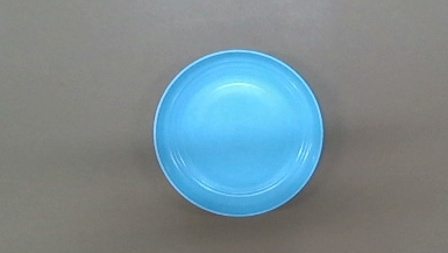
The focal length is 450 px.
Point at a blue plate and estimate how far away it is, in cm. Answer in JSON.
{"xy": [237, 121], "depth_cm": 54.4}
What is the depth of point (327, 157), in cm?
56.2
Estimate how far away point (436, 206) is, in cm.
57.7
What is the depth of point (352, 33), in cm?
54.2
